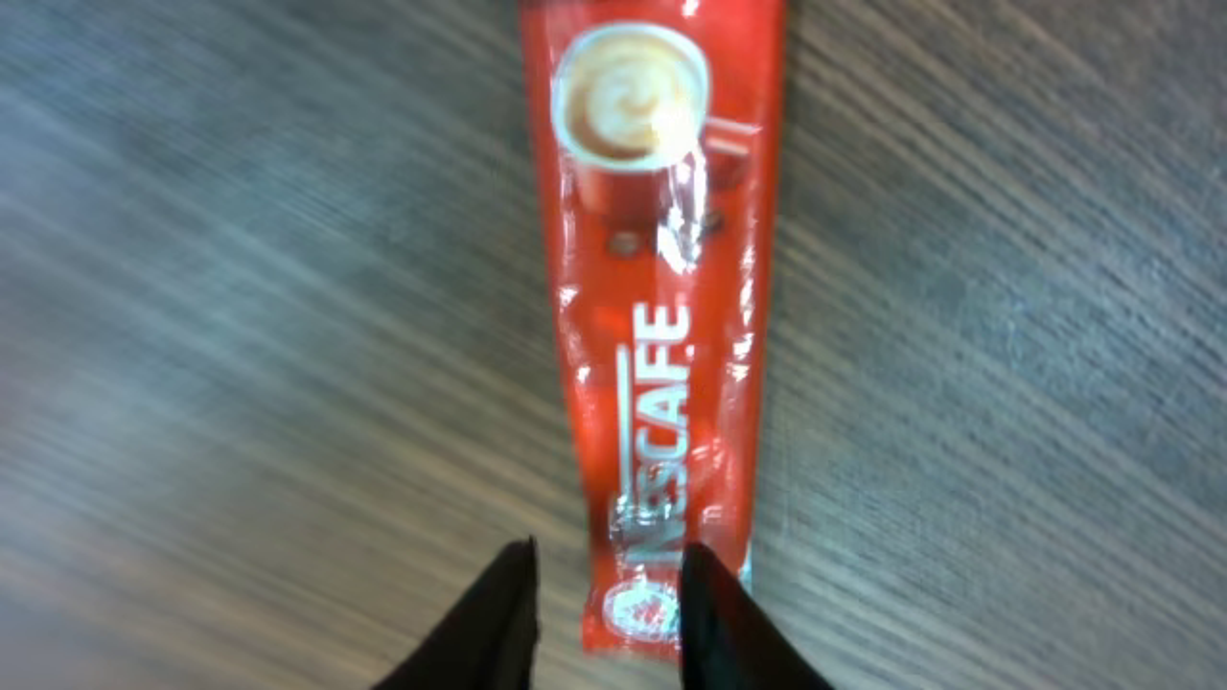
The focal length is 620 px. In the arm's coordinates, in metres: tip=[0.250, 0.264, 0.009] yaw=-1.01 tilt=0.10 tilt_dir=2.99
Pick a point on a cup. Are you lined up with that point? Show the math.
Cup: at (658, 154)
Spot straight below the gripper: (615, 475)
Error right in the image ≈ 0.006 m
Error up in the image ≈ 0.061 m
Image right, in the arm's axes = (cos(yaw), sin(yaw)) = (cos(-1.01), sin(-1.01)) = (0.532, -0.847)
Image up, in the arm's axes = (-sin(yaw), cos(yaw)) = (0.847, 0.532)
Move = error right × image right + error up × image up = 0.006 × (0.532, -0.847) + 0.061 × (0.847, 0.532) = (0.055, 0.027) m
Target = tip + move = (0.250, 0.264) + (0.055, 0.027) = (0.305, 0.291) m
Distance to move = √(0.055² + 0.027²) = 0.061 m
Lined up (within 0.02 m)? 0.061 ≥ 0.02, so no
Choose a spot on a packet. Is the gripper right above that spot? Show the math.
Packet: at (654, 69)
Spot straight below the gripper: (615, 475)
Error right in the image ≈ 0.004 m
Error up in the image ≈ 0.071 m
Image right, in the arm's axes = (cos(yaw), sin(yaw)) = (cos(-1.01), sin(-1.01)) = (0.532, -0.847)
Image up, in the arm's axes = (-sin(yaw), cos(yaw)) = (0.847, 0.532)
Move = error right × image right + error up × image up = 0.004 × (0.532, -0.847) + 0.071 × (0.847, 0.532) = (0.062, 0.034) m
Target = tip + move = (0.250, 0.264) + (0.062, 0.034) = (0.312, 0.298) m
Distance to move = √(0.062² + 0.034²) = 0.071 m
Lined up (within 0.02 m)? 0.071 ≥ 0.02, so no
